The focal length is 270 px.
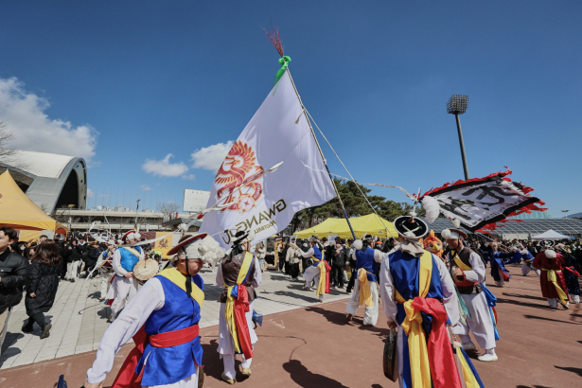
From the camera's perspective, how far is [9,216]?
7526 mm

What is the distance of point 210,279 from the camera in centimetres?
1173

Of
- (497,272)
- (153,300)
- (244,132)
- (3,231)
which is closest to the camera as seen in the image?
(153,300)

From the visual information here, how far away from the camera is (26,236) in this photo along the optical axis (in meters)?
11.6

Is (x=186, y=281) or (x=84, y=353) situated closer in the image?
(x=186, y=281)

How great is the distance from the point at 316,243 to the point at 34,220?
8298mm

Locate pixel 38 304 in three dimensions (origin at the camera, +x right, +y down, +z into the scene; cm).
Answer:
(-447, 195, 483)

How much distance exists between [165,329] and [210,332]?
11.7 ft

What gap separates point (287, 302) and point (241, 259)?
4.44 meters

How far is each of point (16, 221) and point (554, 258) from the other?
14678mm

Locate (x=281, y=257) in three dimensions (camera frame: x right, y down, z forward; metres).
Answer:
(-0.54, 3.65, 15.63)

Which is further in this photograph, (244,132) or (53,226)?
(53,226)

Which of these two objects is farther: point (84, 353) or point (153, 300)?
point (84, 353)

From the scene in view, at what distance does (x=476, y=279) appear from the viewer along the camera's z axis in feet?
13.5

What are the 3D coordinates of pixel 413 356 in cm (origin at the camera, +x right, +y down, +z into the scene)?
(107, 142, 240)

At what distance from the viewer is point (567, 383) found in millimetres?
3425

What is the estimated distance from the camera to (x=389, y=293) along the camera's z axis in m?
2.63

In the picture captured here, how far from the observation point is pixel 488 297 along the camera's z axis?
4.60 m

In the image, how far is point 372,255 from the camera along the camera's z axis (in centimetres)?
613

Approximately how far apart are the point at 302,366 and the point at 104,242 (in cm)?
1102

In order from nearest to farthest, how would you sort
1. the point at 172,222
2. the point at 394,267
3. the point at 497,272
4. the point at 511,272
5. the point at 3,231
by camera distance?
the point at 394,267, the point at 3,231, the point at 497,272, the point at 511,272, the point at 172,222

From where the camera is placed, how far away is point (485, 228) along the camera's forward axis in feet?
12.5

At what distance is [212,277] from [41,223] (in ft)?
21.2
